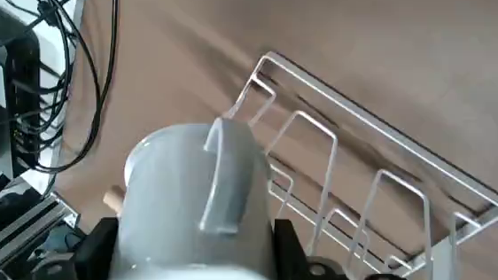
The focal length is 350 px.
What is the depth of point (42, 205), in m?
0.60
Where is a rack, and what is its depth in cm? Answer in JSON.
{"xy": [439, 258], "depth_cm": 30.3}
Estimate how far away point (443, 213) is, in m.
0.29
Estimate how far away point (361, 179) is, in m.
0.32
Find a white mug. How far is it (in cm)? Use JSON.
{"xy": [193, 264], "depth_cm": 10.9}
